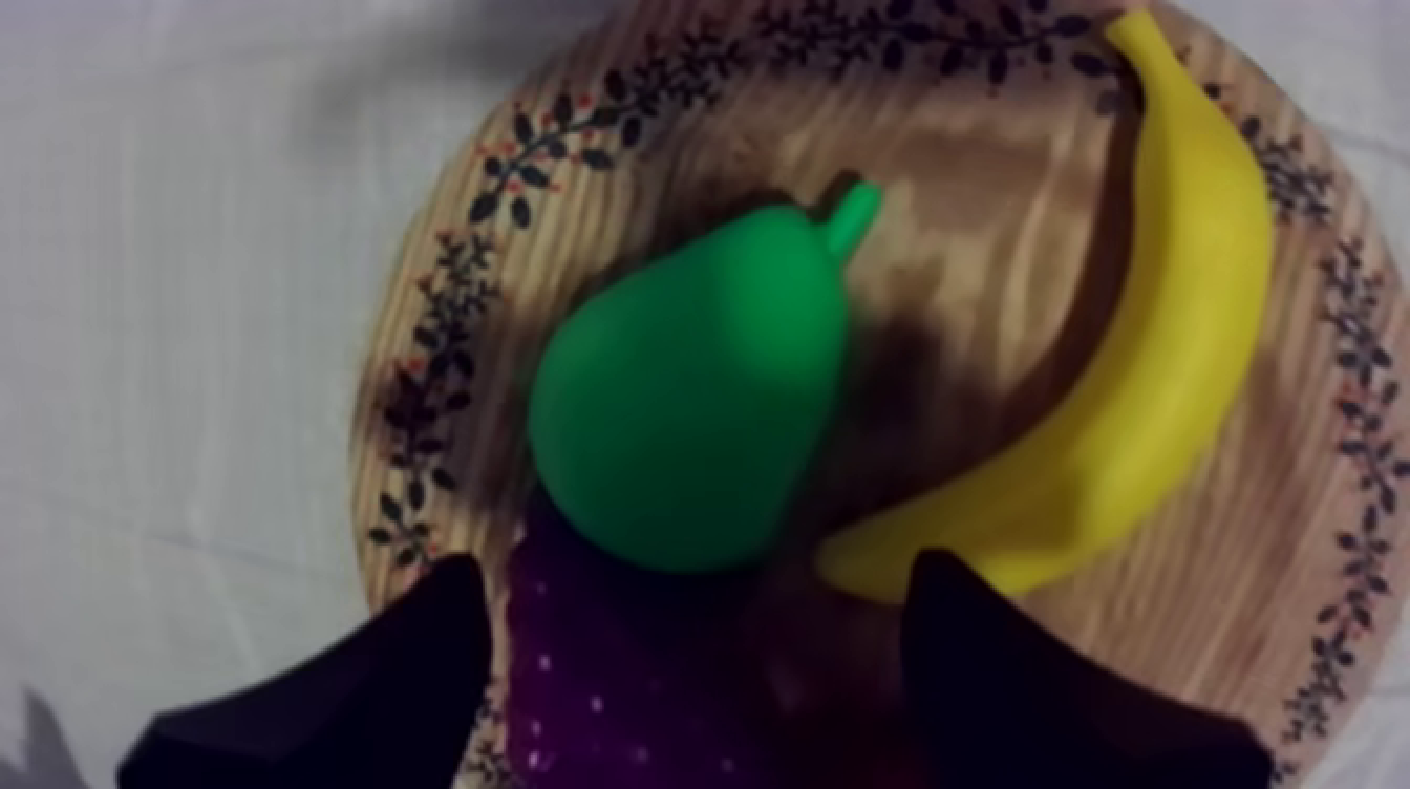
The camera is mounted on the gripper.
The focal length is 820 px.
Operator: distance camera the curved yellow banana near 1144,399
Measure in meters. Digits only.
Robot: 0.153
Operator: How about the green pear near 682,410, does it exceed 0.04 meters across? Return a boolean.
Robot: True
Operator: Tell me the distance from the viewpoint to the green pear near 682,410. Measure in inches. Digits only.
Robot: 6.2
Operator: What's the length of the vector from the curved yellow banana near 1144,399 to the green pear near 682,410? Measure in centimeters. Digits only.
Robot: 9.5
